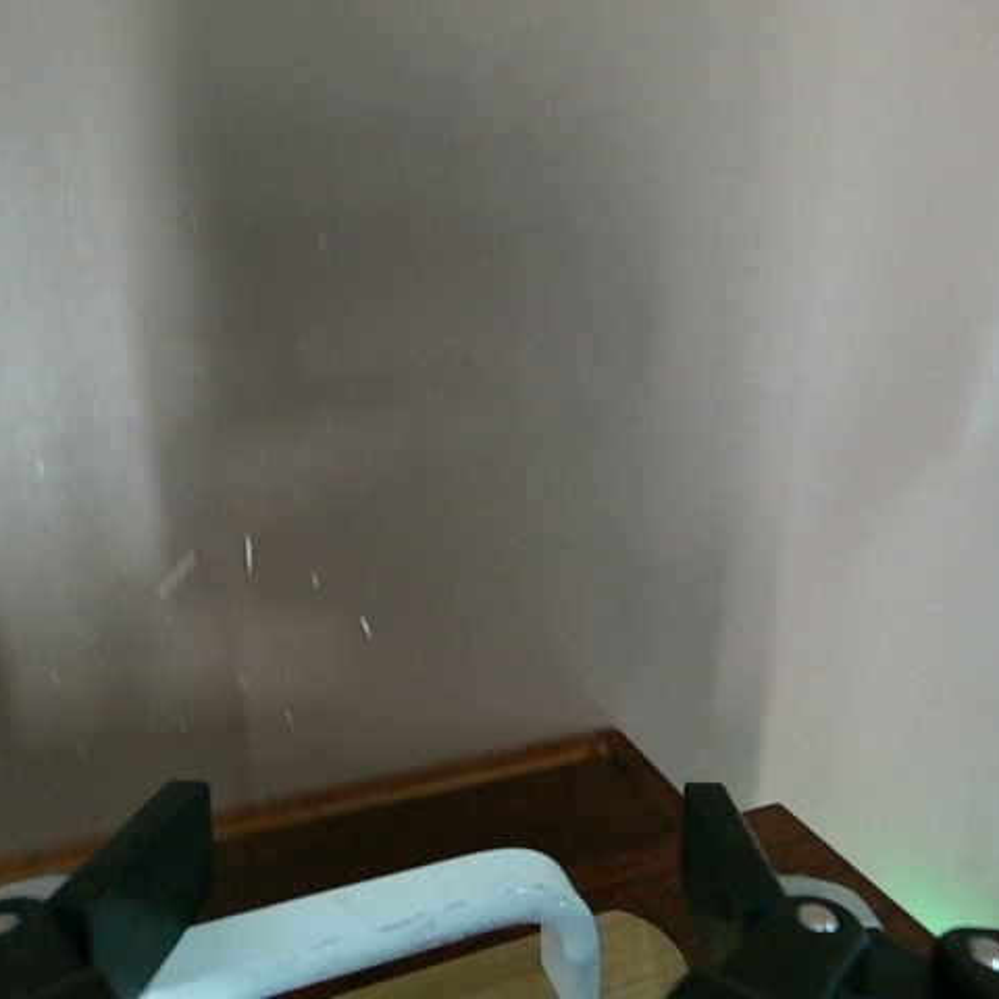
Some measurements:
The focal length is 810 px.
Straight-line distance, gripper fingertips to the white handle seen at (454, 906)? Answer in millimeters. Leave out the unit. 27
